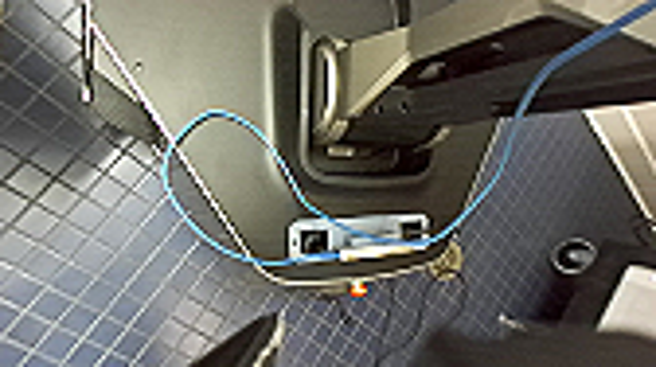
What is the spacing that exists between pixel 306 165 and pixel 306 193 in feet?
0.13

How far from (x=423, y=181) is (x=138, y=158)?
1.685 ft

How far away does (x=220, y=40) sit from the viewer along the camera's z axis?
41.1cm

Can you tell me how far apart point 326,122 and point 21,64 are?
544 millimetres

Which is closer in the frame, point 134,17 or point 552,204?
point 134,17

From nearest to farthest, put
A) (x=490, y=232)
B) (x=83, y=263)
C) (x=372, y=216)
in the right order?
(x=372, y=216)
(x=83, y=263)
(x=490, y=232)

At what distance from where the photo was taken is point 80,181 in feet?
2.02

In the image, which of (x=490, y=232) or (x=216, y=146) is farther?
(x=490, y=232)

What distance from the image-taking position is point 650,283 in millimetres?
973

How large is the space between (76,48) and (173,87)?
360 mm

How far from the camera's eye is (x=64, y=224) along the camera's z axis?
0.61 m

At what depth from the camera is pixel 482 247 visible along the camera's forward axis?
108.6cm

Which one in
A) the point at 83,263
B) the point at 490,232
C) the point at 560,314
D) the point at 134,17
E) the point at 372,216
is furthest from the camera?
the point at 560,314

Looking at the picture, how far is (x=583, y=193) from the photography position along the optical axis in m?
1.31

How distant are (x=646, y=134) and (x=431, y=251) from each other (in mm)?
1187

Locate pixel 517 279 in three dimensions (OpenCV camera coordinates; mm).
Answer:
(657, 292, 1172)

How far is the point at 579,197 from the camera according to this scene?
1.30m

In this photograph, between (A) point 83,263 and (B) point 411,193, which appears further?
(A) point 83,263

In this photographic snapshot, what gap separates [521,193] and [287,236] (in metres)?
1.00

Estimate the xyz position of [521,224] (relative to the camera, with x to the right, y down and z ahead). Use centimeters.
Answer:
(66.2, 10.6, 116.0)

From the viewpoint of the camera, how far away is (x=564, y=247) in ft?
3.99

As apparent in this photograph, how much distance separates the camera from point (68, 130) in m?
0.60

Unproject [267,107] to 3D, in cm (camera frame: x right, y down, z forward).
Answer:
(-6.8, -10.5, 42.9)
